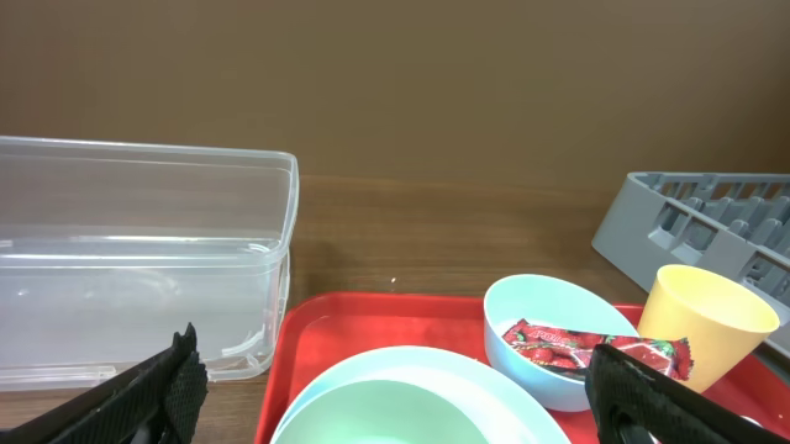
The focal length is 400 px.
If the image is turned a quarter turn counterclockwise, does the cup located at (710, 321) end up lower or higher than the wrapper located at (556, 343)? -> higher
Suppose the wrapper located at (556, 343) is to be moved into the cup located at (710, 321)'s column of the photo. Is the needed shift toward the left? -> no
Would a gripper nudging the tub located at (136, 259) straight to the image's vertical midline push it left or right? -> right
